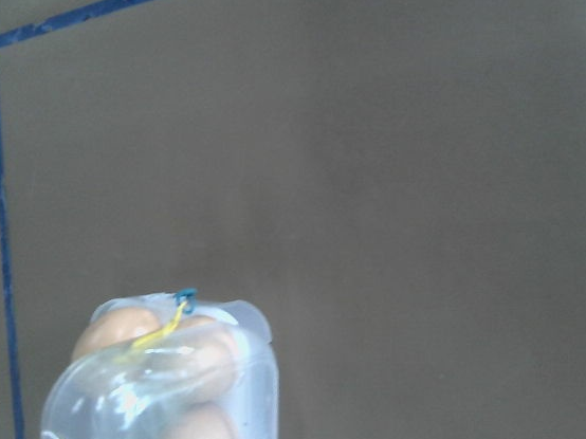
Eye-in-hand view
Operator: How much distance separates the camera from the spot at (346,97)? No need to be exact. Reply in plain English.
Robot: I'd say 0.26m.
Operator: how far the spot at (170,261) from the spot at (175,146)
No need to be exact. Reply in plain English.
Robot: Looks like 0.07m.
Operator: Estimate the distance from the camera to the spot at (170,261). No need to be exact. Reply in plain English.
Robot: About 0.31m.
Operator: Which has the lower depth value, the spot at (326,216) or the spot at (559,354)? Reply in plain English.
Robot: The spot at (559,354) is nearer.
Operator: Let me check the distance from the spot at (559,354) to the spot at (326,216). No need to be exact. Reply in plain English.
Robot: That's roughly 0.13m.
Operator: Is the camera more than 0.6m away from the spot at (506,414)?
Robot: no
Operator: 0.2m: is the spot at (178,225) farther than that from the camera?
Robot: yes
